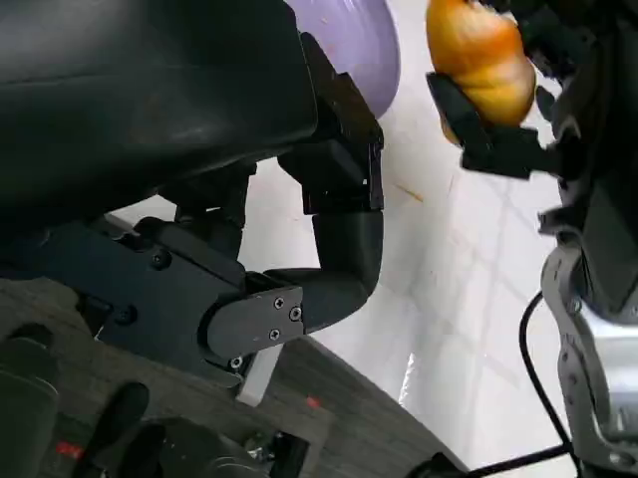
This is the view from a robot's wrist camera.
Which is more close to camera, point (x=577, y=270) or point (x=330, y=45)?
point (x=577, y=270)
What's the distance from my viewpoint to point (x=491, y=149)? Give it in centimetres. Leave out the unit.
20.0
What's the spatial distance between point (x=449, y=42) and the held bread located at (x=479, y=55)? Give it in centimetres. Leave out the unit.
1.6
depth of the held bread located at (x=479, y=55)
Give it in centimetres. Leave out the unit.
18.0
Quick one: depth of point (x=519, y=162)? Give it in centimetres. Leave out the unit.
19.9
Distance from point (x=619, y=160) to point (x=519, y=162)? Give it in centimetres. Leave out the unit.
6.0
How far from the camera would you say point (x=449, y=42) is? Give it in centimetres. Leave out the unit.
18.3
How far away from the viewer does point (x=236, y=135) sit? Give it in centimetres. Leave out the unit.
6.5
